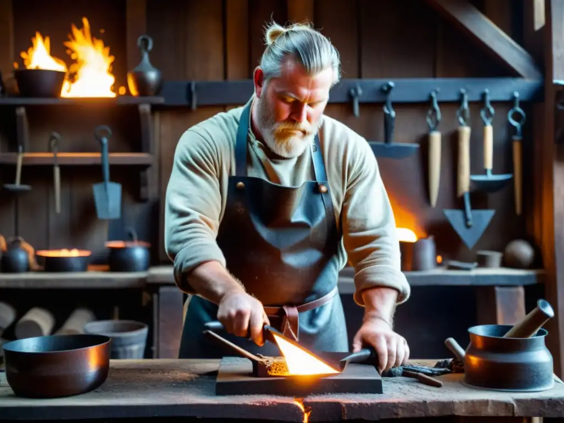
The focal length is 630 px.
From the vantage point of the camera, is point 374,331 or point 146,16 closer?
point 374,331

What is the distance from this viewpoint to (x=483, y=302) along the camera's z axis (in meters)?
3.89

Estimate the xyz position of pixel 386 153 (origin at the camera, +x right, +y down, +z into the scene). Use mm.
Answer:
(665, -365, 4012)

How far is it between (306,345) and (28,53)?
290 cm

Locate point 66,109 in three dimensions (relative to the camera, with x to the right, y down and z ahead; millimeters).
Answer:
(-1402, -666, 4125)

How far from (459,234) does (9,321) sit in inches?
112

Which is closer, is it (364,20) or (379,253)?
(379,253)

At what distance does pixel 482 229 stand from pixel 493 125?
0.72m

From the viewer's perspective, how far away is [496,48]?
12.9 feet

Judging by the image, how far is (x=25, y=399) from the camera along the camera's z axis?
168cm

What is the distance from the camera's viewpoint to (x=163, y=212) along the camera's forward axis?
4.14 meters

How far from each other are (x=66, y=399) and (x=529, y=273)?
292cm

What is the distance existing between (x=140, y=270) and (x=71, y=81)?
52.6 inches

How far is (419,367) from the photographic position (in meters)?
1.95

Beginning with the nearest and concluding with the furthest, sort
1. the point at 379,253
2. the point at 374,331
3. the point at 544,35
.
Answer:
the point at 374,331, the point at 379,253, the point at 544,35

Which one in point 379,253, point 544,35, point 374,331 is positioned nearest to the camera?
point 374,331

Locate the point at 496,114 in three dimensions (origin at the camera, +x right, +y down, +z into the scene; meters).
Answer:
(1.41, -0.64, 4.16)

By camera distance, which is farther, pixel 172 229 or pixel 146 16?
pixel 146 16

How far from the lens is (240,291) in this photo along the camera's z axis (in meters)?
1.89

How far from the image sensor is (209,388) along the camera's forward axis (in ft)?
5.84

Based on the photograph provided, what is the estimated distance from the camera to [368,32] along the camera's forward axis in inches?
166

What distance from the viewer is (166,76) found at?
4.18 m

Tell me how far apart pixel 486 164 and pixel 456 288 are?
2.83 ft
